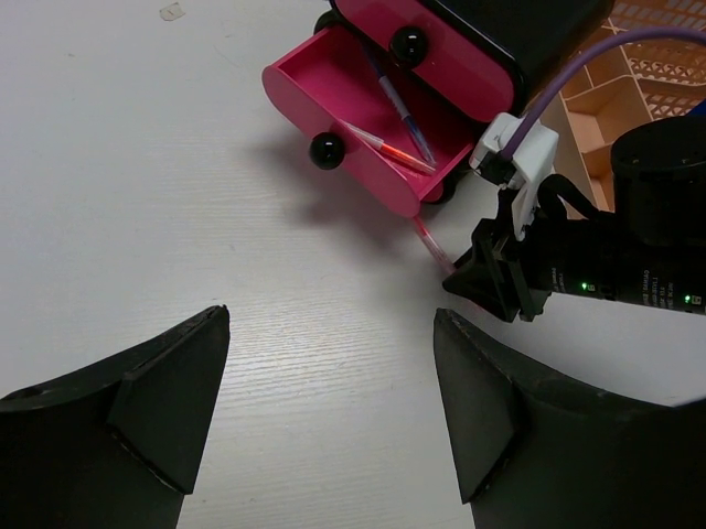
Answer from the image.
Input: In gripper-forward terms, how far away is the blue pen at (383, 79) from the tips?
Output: around 12.3 in
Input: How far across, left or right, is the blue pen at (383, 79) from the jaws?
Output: 1.5 in to the right
